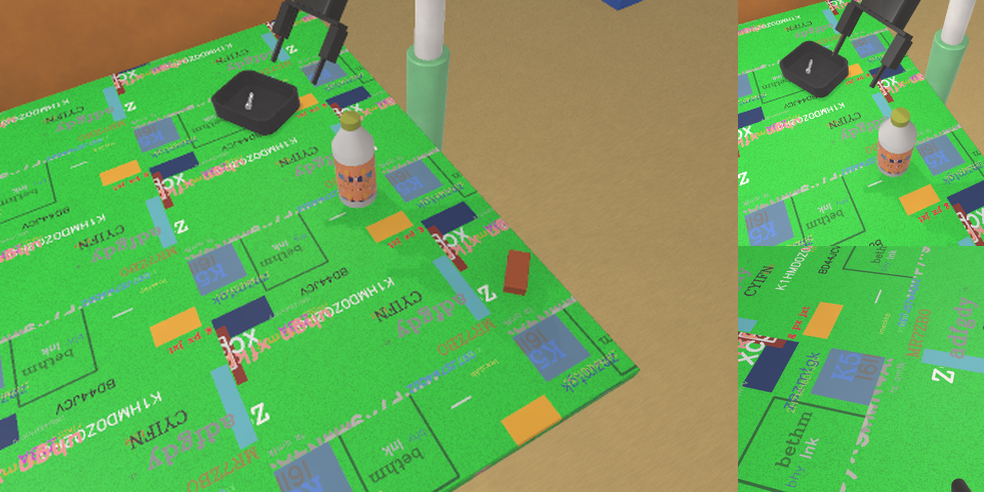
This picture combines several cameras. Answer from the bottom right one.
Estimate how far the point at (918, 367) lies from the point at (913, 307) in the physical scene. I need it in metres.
I get 0.110 metres.
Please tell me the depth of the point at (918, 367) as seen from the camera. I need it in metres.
Roughly 0.457 metres.
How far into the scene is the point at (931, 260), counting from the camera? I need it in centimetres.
Maybe 59.1 centimetres.
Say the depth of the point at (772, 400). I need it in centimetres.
Close to 44.5 centimetres.
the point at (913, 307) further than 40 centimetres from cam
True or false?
True
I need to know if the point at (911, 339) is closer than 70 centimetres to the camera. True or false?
True
